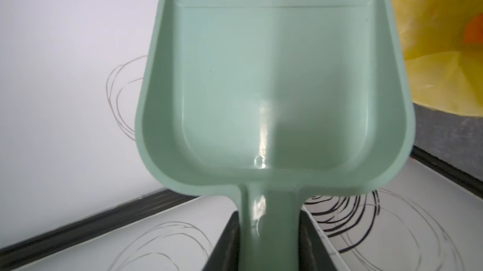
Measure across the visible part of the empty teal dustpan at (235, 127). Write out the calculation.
Real size ≈ 13.5 cm
Opposite edges: (135, 129), (415, 125)
Size in the image = sqrt((415 - 135)^2 + (129 - 125)^2) = 280 px
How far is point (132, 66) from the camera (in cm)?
35.1
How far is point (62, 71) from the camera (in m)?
0.313
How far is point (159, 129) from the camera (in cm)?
11.0
